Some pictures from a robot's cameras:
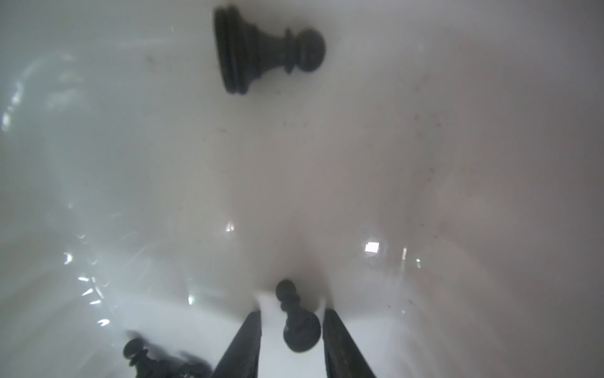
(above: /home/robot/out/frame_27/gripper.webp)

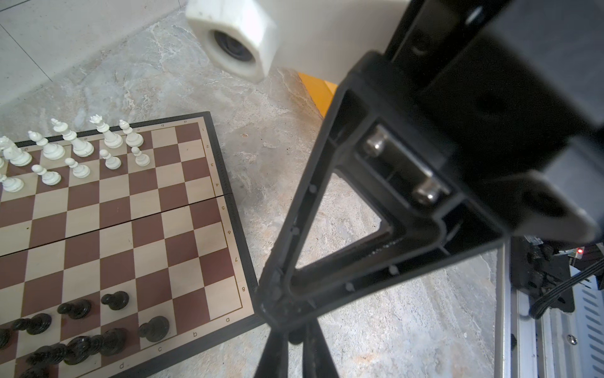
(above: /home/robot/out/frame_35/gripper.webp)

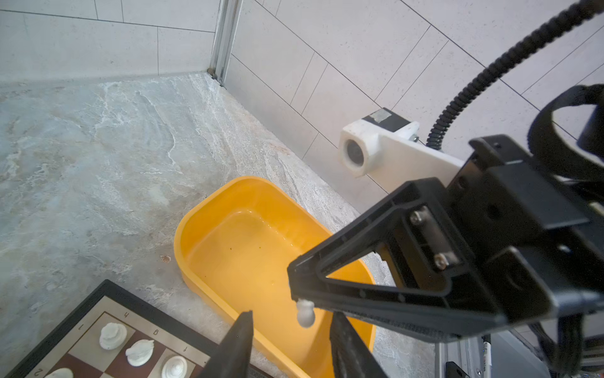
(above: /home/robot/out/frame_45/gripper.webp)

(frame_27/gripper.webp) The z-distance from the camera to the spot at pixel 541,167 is six centimetres.
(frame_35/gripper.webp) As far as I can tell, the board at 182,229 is twenty-four centimetres from the camera.
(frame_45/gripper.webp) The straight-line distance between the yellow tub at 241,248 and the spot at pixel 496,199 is twenty-eight centimetres.
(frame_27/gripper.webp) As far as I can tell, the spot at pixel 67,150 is seven centimetres from the camera.
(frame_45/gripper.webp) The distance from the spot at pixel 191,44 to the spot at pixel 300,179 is thirty-eight centimetres.
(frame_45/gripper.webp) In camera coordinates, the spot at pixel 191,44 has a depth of forty-eight centimetres.
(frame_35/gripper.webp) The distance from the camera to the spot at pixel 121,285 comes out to twenty-one centimetres.
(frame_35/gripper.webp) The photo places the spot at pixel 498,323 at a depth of twenty-six centimetres.
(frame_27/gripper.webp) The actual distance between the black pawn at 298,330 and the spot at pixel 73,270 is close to ten centimetres.
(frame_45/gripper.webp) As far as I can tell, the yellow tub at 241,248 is thirty centimetres from the camera.
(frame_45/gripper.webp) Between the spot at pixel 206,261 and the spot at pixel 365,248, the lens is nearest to the spot at pixel 365,248.
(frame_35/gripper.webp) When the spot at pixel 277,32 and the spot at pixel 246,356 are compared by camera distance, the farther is the spot at pixel 246,356.
